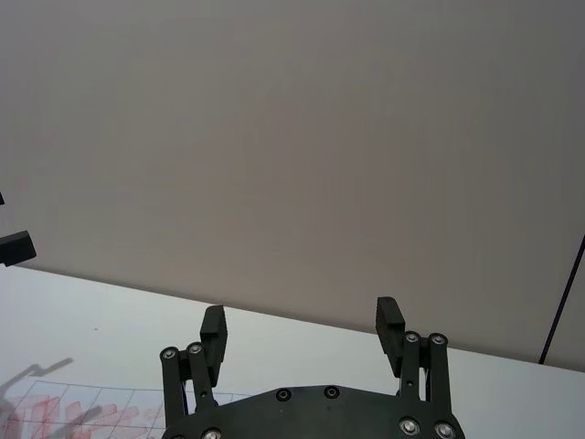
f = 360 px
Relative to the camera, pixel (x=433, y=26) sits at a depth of 29.7 cm.
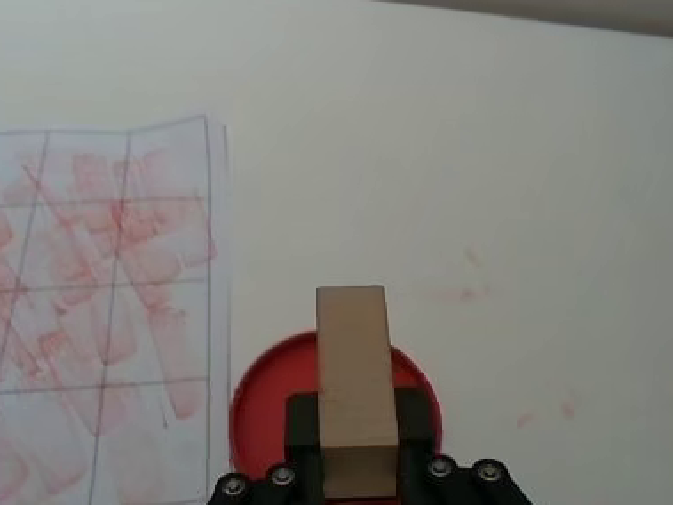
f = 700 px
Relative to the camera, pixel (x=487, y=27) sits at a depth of 35.0 cm.
